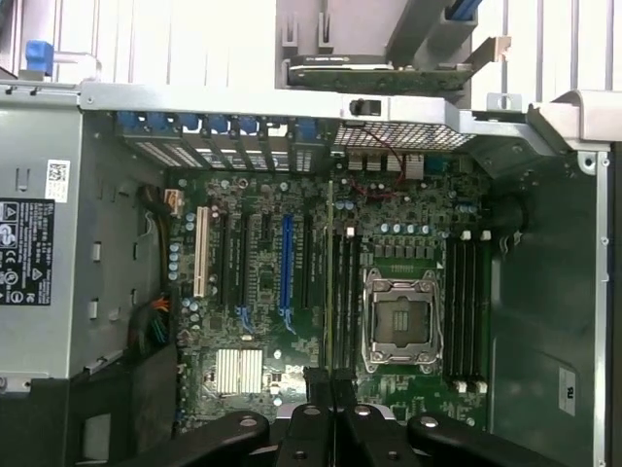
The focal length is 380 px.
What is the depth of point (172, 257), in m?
0.367
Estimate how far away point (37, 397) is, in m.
0.225
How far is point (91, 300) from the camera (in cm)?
25.2
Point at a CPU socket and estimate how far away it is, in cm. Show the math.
Position in the image: (402, 335)
Edges: (401, 279), (401, 364)
Size in the image = 364 - 279 = 85 px
Real size ≈ 8.3 cm
Distance from the camera = focal length · real size / size in the image = 380 · 8.3 / 85 = 37.1 cm
